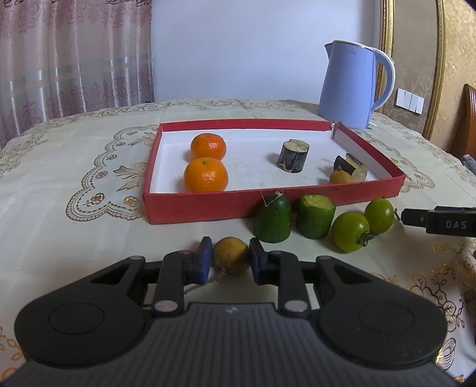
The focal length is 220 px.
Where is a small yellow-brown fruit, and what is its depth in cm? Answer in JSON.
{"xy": [230, 254], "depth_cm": 14.0}
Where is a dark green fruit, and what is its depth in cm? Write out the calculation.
Location: (275, 214)
Opposite edges: (271, 243), (274, 192)
Size in the image = √((274 − 271)² + (243 − 192)²) = 51 px
Real size ≈ 4.3 cm
Depth = focal length × real size ÷ size in the image = 220 × 4.3 ÷ 51 = 18.5 cm
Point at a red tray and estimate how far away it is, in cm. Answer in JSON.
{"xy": [166, 206], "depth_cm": 17.9}
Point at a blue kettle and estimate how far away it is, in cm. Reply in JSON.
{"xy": [347, 101], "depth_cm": 48.2}
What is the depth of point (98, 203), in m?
0.208
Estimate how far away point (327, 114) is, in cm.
53.1
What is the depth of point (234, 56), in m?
1.032
